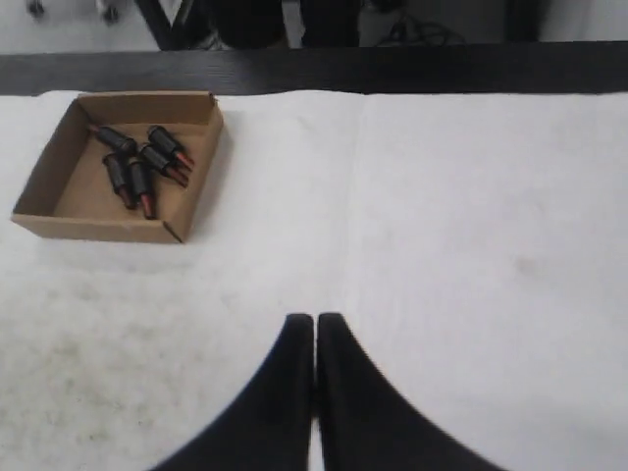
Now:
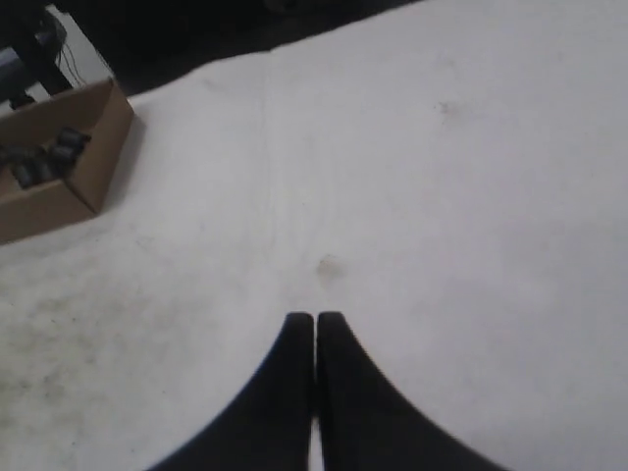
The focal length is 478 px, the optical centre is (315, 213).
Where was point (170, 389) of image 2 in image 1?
hidden
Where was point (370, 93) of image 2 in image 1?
[450, 204]
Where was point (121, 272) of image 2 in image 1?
[203, 320]
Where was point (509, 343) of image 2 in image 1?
out of view
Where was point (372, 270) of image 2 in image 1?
hidden
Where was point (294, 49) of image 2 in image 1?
[391, 104]
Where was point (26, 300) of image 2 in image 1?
[120, 316]
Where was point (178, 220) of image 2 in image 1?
[255, 282]
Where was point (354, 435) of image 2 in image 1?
on the gripper
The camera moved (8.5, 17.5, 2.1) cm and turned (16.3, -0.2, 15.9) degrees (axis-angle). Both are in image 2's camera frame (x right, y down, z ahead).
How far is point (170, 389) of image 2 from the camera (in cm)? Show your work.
Same point in image 1: hidden, so can't triangulate
Estimated depth ≈ 25.7 cm
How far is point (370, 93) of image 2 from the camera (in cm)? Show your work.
Same point in image 1: (450, 204)
Lens distortion: small
Without the rotation = (450, 204) rotated by (-16.3, 0.2, -15.9) degrees = (466, 303)
Parallax in y = 303 - 93 = 210 px
Pixels from centre = 303 - 213 = 90 px
Depth = (focal length × move down - pixels from centre × move ahead) / parallax = (478 × 17.5 - 90 × 2.1) / 210 = (8365 - 189) / 210 = 8176 / 210 = 38.9 cm
